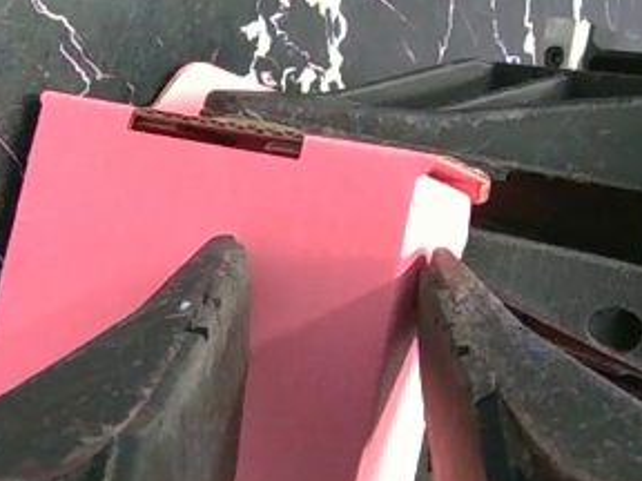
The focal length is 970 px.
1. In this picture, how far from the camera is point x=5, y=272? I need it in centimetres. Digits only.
17.6
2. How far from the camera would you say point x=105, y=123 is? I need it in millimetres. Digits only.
168
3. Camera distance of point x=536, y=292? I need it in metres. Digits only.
0.173
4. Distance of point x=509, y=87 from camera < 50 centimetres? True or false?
True
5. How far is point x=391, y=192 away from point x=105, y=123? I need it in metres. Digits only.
0.056
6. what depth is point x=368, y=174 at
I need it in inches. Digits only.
5.7
